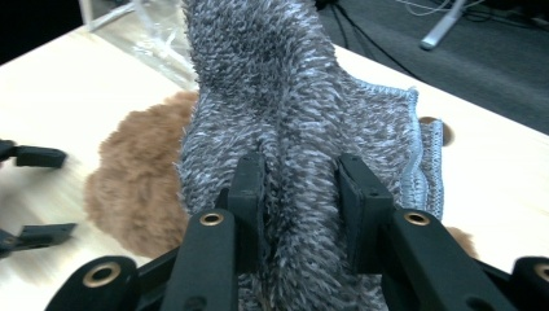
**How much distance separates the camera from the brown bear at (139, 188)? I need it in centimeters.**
Approximately 22.2cm

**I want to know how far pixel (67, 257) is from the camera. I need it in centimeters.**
Approximately 26.1cm

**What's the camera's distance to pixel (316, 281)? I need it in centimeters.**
Approximately 8.4cm

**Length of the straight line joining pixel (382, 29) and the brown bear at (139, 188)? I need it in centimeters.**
Approximately 171.7cm

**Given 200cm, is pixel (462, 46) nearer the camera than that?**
Yes

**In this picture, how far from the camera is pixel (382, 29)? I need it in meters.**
Approximately 1.590m

